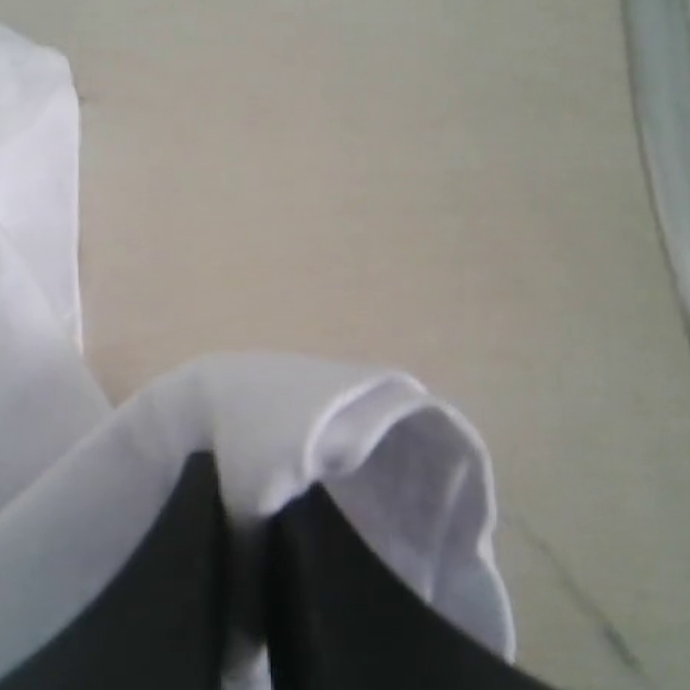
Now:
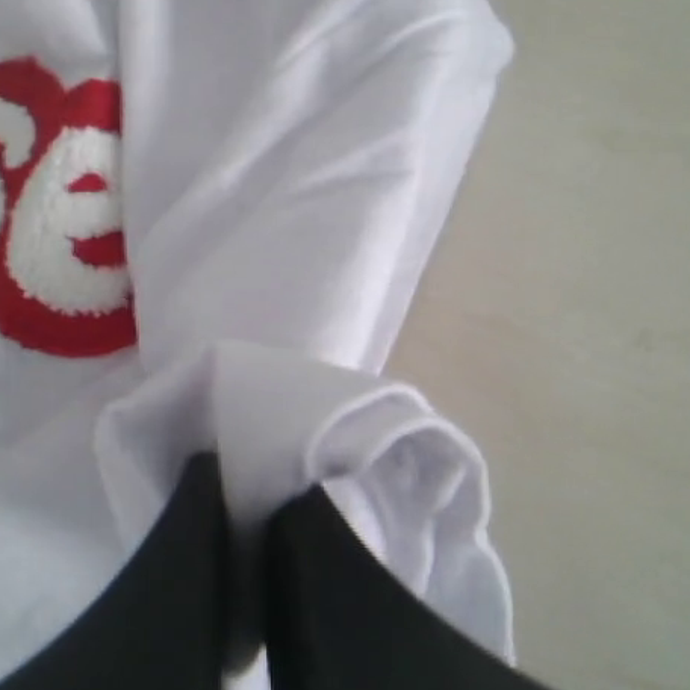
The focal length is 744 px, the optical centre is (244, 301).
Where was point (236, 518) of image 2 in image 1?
on the gripper
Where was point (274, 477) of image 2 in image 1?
moved
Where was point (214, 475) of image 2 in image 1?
on the gripper
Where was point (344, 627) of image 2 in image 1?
on the gripper
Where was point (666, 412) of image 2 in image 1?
hidden
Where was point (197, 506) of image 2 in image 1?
on the gripper
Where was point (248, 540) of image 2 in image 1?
on the gripper
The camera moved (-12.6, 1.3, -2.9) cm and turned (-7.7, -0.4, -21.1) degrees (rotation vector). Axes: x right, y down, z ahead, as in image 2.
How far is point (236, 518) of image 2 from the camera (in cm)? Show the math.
In image 1: it moves with the camera, so can't triangulate
Depth by eye ≈ 9.7 cm
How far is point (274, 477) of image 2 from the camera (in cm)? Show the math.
In image 1: it moved, so can't triangulate
Depth by eye ≈ 10.4 cm
